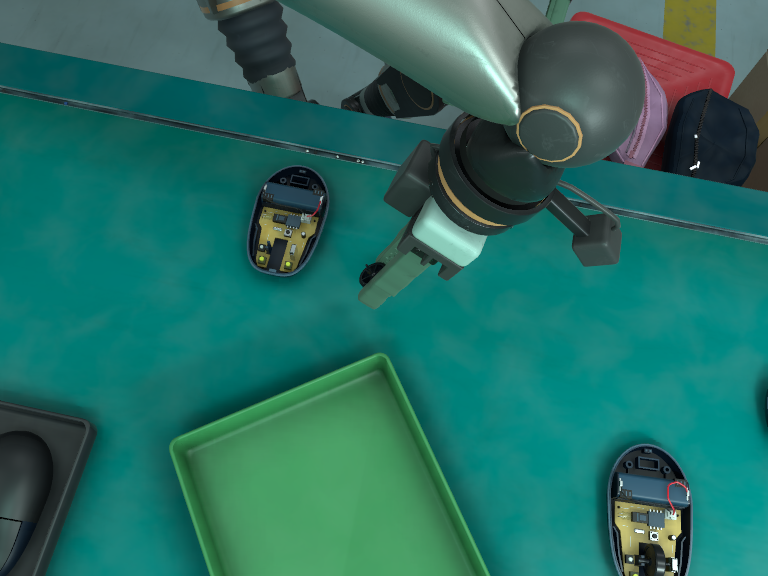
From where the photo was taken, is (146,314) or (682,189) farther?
(682,189)

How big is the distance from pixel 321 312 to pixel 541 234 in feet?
0.674

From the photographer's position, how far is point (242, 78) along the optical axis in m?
1.627

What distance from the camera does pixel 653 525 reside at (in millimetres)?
497

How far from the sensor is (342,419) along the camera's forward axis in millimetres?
524

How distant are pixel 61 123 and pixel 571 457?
1.747 feet

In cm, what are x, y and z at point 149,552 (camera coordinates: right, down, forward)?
(-16.9, 19.0, 48.5)

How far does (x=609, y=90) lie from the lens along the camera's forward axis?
0.962 feet

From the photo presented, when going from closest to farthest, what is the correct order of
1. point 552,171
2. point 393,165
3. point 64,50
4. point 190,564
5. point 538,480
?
point 552,171 → point 190,564 → point 538,480 → point 393,165 → point 64,50

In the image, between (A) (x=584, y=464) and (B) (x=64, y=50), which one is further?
(B) (x=64, y=50)

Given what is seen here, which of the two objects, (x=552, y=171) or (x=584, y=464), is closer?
(x=552, y=171)

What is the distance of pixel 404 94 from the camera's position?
118.9 cm

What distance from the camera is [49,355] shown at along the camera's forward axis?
53.7 cm

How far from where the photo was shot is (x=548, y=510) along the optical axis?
1.664ft

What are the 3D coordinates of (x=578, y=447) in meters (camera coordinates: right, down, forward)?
(0.152, 0.124, 0.526)

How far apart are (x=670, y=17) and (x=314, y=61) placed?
0.932m

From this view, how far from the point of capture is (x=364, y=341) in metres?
0.552

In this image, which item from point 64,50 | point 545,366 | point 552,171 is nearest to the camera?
point 552,171

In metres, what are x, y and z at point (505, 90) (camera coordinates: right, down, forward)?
(0.055, -0.089, 0.304)

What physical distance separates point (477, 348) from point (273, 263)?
18.5cm

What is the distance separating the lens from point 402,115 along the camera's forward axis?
4.079 feet

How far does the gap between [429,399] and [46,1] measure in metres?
1.664

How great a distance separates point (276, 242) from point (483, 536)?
11.39 inches
